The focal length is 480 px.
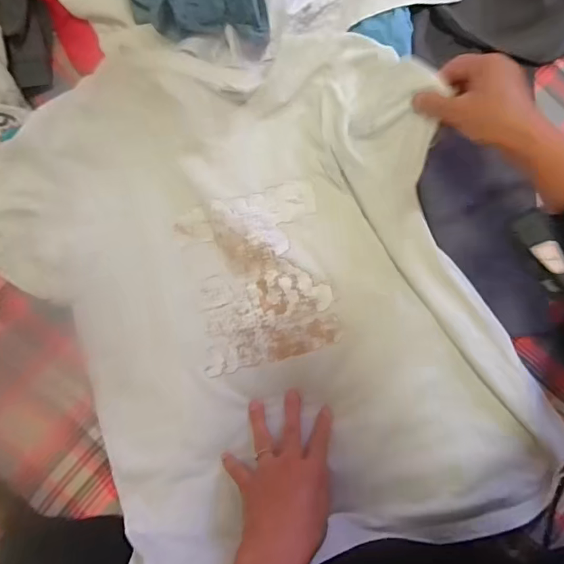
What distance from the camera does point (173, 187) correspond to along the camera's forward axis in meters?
0.504

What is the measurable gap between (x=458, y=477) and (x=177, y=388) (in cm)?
30.4

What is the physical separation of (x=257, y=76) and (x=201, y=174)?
0.124m

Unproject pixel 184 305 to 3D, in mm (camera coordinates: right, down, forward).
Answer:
(-99, 24, 502)

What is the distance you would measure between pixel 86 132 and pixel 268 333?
0.279 meters

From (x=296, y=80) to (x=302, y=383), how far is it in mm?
331

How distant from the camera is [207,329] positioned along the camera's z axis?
50.4cm

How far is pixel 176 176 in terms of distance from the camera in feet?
1.656

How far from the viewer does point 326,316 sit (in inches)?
19.92

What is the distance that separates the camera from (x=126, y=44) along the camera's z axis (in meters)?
0.487

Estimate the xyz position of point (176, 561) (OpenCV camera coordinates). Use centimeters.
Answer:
(-9.6, 25.8, 45.0)

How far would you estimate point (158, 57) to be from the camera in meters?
0.490

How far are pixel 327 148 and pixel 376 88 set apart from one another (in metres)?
0.077

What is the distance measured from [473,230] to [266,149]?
0.801 feet

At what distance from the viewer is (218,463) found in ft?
1.659

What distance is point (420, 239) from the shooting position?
494mm

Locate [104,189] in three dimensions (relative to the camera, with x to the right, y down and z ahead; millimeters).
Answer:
(-182, -97, 504)

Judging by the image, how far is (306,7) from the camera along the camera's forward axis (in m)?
0.513
